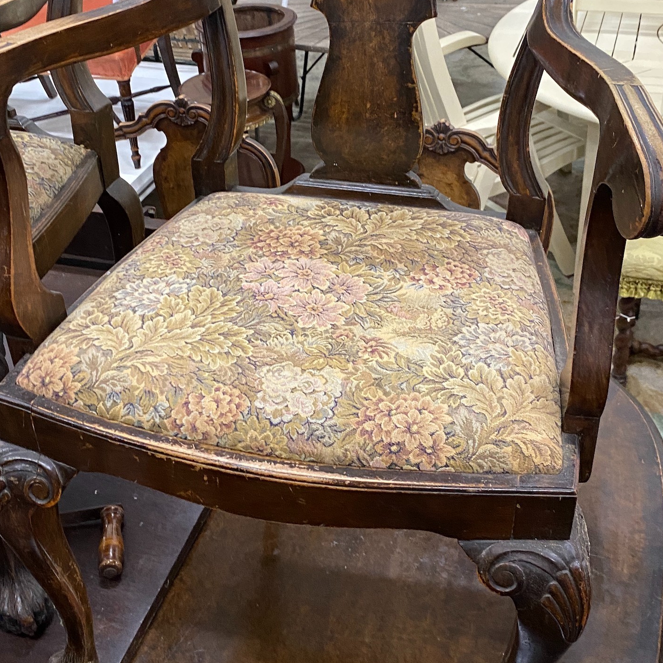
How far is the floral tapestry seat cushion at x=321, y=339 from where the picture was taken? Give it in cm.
106.9
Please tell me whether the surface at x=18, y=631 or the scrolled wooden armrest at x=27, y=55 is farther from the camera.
surface at x=18, y=631
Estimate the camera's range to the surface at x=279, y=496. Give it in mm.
999
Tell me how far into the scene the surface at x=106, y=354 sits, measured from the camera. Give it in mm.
1067
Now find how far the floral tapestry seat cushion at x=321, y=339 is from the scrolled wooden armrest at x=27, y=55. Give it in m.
0.402
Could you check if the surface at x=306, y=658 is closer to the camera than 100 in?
Yes
